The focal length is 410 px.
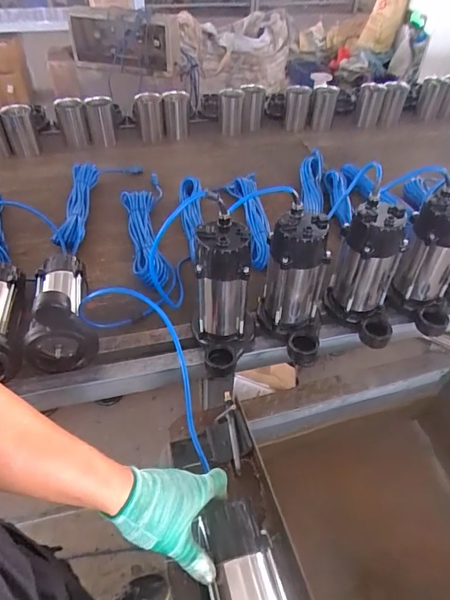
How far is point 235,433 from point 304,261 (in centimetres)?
29.7

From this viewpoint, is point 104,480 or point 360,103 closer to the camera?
point 104,480

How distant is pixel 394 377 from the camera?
745 mm

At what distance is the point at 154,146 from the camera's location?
1264 mm

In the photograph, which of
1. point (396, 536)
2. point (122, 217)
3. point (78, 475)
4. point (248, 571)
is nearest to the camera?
point (78, 475)

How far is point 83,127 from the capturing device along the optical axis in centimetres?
128.2

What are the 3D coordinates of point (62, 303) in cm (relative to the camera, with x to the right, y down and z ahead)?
(-25.6, 0.5, 63.6)

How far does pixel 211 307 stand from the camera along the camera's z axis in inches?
27.75

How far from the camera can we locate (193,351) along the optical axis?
77.3cm

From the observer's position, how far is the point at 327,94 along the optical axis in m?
1.317

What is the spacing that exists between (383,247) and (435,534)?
0.507 m

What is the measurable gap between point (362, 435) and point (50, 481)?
0.599 m

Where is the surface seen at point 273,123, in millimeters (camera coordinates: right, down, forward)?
(172, -625, 1425)

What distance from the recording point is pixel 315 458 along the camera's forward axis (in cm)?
76.5

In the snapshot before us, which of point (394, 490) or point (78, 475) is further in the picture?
point (394, 490)

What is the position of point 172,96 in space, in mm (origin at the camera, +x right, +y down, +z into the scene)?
(-164, -630, 1247)

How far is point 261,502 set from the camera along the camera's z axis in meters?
0.575

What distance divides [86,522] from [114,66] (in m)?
2.179

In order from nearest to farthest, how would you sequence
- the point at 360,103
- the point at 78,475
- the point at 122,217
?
the point at 78,475, the point at 122,217, the point at 360,103

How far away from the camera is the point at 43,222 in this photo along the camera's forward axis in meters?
0.936

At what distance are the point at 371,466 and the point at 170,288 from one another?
53.6 centimetres

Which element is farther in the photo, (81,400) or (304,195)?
(304,195)

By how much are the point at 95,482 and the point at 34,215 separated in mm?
723
